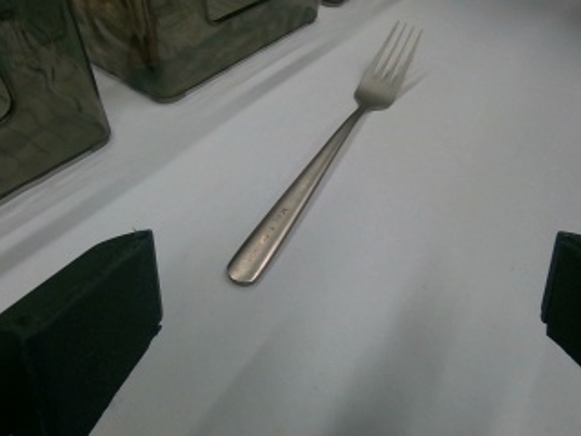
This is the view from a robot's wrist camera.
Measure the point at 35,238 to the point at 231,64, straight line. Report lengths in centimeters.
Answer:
It's about 14.3 cm.
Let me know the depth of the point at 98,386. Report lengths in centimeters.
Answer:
Close to 6.7 cm.
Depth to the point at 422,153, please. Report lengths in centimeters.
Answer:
20.7 cm, roughly.
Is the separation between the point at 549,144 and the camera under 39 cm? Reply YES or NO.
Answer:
YES
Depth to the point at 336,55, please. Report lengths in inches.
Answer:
Around 10.5 in.
